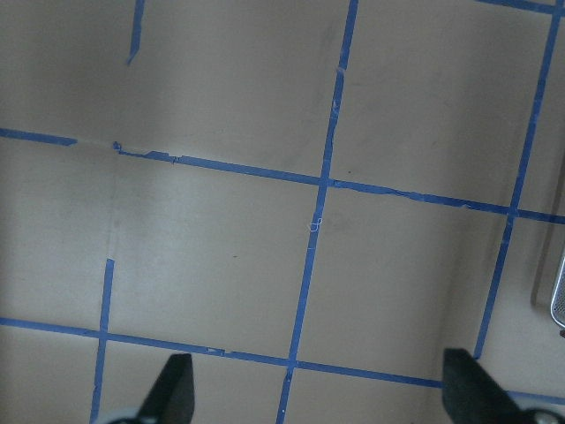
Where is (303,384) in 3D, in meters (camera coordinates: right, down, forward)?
(0.025, 0.227, 0.540)

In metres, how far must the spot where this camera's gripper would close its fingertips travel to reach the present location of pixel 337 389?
0.42

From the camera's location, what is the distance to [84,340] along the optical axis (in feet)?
1.74

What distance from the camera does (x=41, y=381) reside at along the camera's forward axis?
537mm

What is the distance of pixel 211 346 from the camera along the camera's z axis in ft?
1.74

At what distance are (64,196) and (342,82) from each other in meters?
0.36

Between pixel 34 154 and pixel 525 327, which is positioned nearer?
pixel 34 154

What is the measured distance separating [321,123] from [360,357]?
0.30 meters

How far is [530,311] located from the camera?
20.75 inches

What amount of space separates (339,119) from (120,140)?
0.26 metres

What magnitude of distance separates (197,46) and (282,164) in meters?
0.17

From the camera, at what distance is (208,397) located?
541mm

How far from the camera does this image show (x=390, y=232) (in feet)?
1.68

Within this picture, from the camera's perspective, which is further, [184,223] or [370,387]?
[370,387]

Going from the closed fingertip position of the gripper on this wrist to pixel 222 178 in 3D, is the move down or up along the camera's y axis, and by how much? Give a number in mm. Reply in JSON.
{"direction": "up", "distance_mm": 98}

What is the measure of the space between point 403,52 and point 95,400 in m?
0.59

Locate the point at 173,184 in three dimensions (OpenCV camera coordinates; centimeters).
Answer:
(-13.5, -3.4, 50.1)

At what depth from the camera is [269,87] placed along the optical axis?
485mm

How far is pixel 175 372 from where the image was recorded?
130mm

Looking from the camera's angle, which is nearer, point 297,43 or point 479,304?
point 297,43

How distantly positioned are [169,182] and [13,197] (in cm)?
19.2

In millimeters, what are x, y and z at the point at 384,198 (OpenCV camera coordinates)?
(123, -17, 505)

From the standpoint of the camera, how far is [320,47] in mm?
479

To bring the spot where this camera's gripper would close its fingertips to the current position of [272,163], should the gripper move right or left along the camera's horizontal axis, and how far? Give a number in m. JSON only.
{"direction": "left", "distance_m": 0.026}

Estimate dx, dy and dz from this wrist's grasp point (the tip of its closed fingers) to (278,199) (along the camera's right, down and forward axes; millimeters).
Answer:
(-19, -73, 344)
